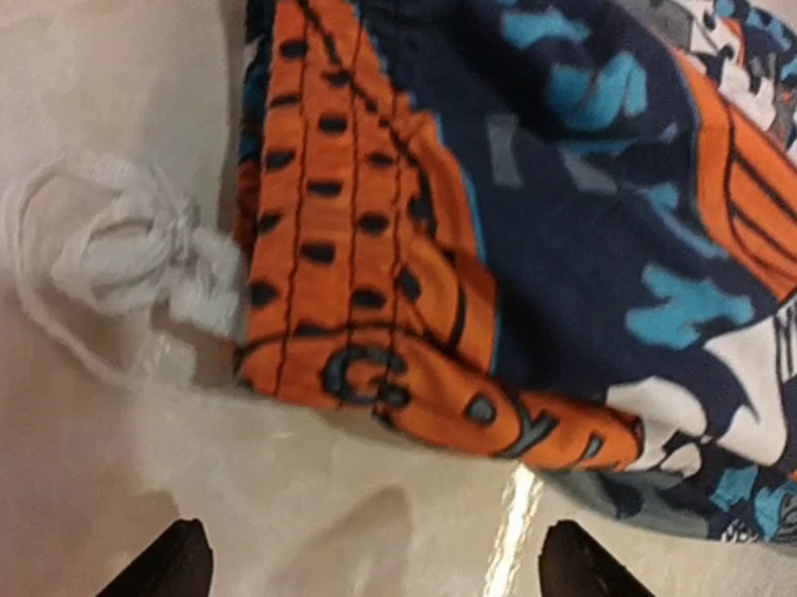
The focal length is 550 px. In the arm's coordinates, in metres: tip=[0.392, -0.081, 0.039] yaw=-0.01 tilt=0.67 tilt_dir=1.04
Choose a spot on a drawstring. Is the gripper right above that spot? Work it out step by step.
Drawstring: pixel (143, 256)
Spot straight below the gripper: (315, 499)
Error right in the picture: about -0.043 m
Error up in the picture: about 0.058 m
Picture right, in the arm's axes = (cos(yaw), sin(yaw)) = (cos(-0.01), sin(-0.01)) = (1.000, -0.010)
Picture up, in the arm's axes = (-sin(yaw), cos(yaw)) = (0.010, 1.000)
Move = error right * picture right + error up * picture up = -0.043 * (1.000, -0.010) + 0.058 * (0.010, 1.000) = (-0.042, 0.058) m
Target = tip + move = (0.392, -0.081) + (-0.042, 0.058) = (0.350, -0.023) m
Distance to move = sqrt((-0.042)^2 + 0.058^2) = 0.072 m
Lined up (within 0.02 m)? 0.072 >= 0.02, so no
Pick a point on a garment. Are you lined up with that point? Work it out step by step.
Garment: pixel (563, 226)
Spot straight below the gripper: (315, 499)
Error right in the picture: about 0.034 m
Error up in the picture: about 0.061 m
Picture right, in the arm's axes = (cos(yaw), sin(yaw)) = (cos(-0.01), sin(-0.01)) = (1.000, -0.010)
Picture up, in the arm's axes = (-sin(yaw), cos(yaw)) = (0.010, 1.000)
Move = error right * picture right + error up * picture up = 0.034 * (1.000, -0.010) + 0.061 * (0.010, 1.000) = (0.035, 0.061) m
Target = tip + move = (0.392, -0.081) + (0.035, 0.061) = (0.427, -0.020) m
Distance to move = sqrt(0.035^2 + 0.061^2) = 0.070 m
Lined up (within 0.02 m)? 0.070 >= 0.02, so no
